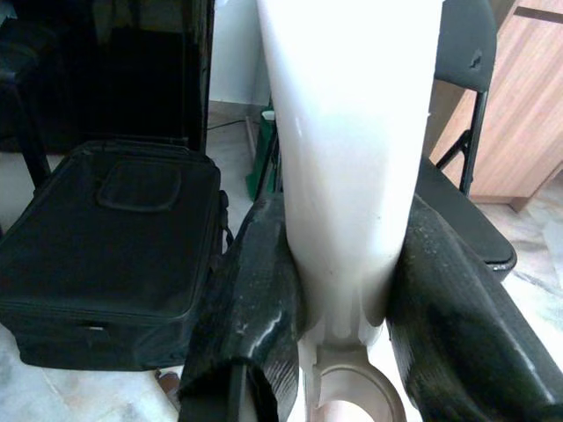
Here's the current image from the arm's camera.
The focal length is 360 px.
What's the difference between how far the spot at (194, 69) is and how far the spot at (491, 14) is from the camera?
18 centimetres
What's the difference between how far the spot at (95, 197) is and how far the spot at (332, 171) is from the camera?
70 centimetres
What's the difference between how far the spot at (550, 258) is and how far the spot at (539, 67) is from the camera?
25 centimetres
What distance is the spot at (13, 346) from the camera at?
71 centimetres
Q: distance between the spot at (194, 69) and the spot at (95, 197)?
38 centimetres
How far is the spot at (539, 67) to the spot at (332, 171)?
125 centimetres
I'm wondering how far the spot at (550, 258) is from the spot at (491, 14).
98 centimetres
